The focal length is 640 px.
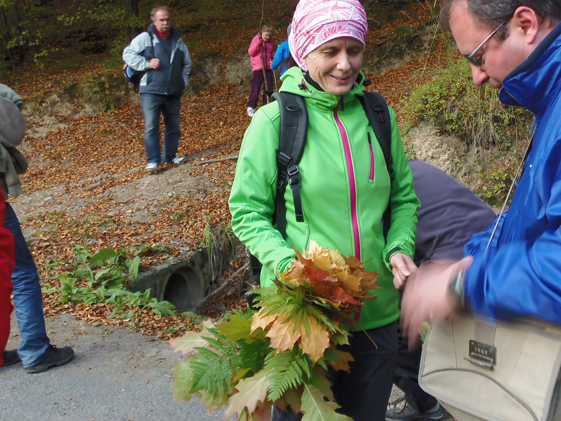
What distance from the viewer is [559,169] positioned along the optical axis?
5.06ft

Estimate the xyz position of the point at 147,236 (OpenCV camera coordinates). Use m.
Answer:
(-1.64, 0.33, 8.15)

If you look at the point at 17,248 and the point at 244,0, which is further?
the point at 244,0

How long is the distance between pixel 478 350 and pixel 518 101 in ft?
2.51

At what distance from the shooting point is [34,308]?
5200 mm

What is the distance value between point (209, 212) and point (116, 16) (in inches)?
426

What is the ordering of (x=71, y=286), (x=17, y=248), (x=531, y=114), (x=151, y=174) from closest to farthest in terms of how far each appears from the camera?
(x=17, y=248), (x=71, y=286), (x=531, y=114), (x=151, y=174)

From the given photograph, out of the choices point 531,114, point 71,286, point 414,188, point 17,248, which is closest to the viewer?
point 414,188

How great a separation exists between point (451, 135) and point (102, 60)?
1274 cm

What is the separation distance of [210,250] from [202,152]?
14.4ft

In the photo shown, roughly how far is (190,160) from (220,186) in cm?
183

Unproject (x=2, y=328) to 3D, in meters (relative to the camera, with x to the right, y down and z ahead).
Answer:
(-1.14, 0.49, 2.72)

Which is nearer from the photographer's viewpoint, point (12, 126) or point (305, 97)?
point (305, 97)

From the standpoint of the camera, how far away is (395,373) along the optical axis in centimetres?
443

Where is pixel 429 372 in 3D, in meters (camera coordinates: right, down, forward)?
(0.47, 0.51, 1.94)

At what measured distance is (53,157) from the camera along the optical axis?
1479 centimetres

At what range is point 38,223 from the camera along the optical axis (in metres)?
8.88

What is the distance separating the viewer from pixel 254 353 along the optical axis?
2403 millimetres

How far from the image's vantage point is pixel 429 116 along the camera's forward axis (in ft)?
29.5

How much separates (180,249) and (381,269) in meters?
5.52

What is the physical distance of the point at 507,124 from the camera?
8.40m

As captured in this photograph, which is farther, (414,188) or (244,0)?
(244,0)

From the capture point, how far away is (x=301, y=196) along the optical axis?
2513 millimetres
